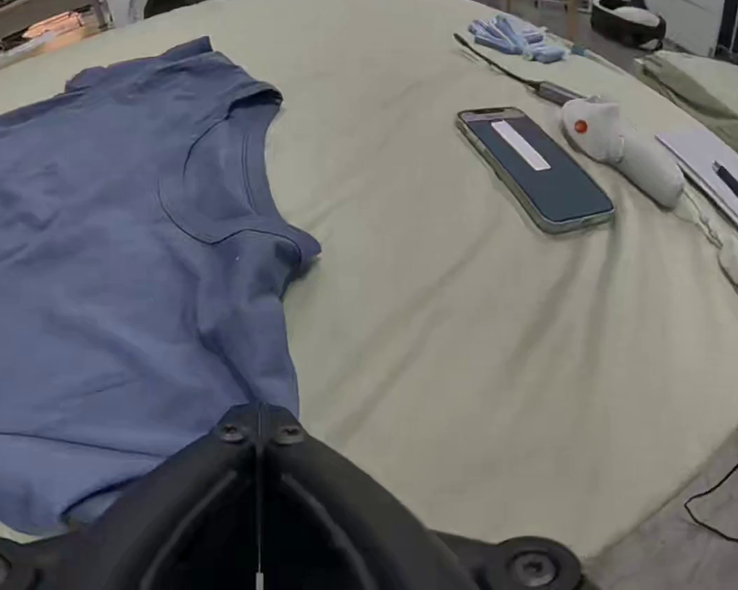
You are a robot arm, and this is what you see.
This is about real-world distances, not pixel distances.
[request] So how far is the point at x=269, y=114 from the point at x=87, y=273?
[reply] 207 millimeters.
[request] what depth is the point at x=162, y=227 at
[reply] 211 millimeters.
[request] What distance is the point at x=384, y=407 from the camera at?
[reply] 164 millimeters.
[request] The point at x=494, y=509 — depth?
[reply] 140 millimeters.
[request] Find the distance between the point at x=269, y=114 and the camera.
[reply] 307 millimeters.
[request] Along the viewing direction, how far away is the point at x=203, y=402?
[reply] 154 millimeters.
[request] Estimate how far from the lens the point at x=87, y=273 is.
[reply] 183 millimeters.
